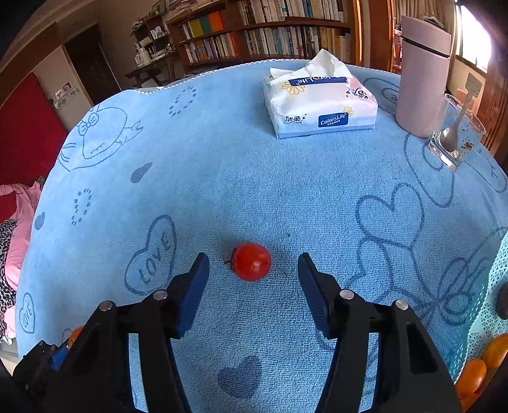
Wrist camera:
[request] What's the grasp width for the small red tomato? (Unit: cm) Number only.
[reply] 2.7
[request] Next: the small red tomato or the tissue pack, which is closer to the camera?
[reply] small red tomato
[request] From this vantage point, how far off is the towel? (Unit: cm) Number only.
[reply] 18.1
